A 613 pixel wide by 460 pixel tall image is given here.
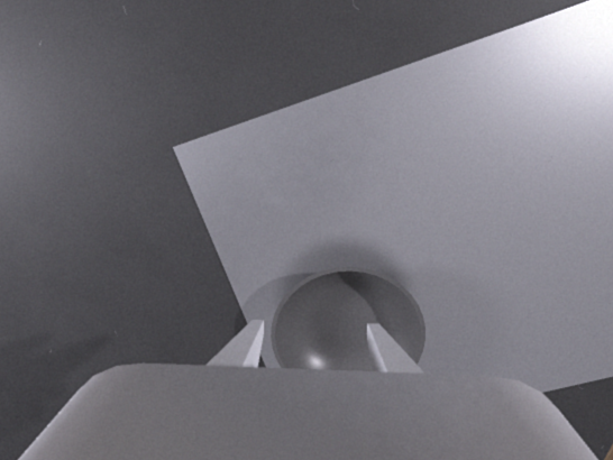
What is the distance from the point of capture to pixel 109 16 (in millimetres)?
250

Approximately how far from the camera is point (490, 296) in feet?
0.971

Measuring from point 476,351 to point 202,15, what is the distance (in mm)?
309

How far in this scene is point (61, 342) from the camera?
0.324m

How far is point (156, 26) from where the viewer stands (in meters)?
0.251

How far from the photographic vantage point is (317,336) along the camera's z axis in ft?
1.007

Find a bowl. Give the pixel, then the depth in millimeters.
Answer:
(340, 319), 302 millimeters

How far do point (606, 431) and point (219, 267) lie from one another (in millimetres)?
347

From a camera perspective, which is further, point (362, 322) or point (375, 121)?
point (362, 322)

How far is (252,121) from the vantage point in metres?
0.265

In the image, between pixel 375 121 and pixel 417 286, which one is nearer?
pixel 375 121

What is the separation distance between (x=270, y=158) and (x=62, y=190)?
15.2cm

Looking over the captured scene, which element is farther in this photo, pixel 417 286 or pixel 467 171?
pixel 417 286

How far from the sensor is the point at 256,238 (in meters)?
0.289

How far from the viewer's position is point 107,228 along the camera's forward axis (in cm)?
29.3

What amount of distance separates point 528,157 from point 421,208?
76mm

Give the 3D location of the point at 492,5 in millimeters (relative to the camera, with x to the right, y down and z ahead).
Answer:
(111, -135, 240)

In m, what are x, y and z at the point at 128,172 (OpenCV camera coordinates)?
(-0.125, -0.040, 0.279)
